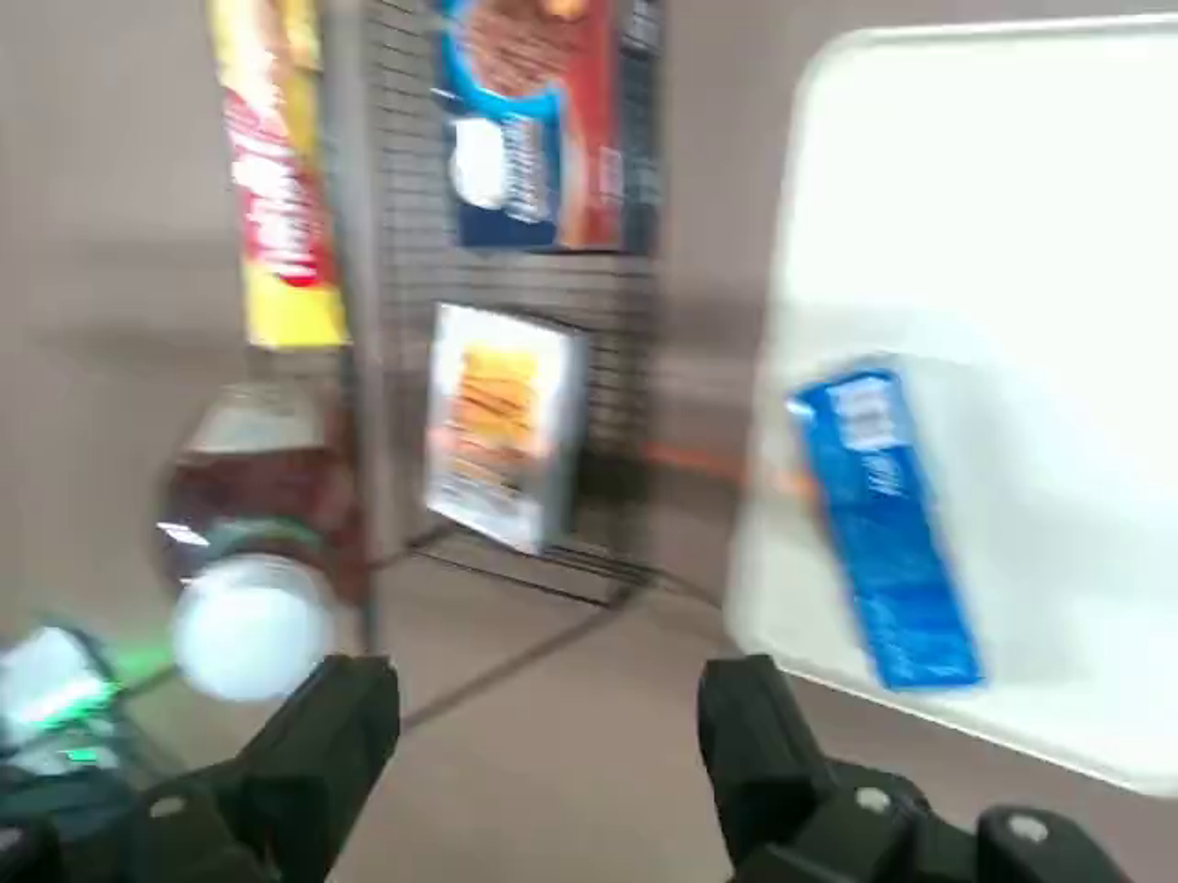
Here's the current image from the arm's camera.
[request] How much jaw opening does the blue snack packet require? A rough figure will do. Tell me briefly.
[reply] I'd estimate 5 cm.
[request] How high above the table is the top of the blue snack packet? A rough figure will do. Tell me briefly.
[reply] Its top is 6 cm up.
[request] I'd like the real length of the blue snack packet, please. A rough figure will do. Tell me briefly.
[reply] I'd guess 18 cm.
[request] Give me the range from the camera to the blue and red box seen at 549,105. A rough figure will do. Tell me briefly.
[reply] 41 cm, roughly.
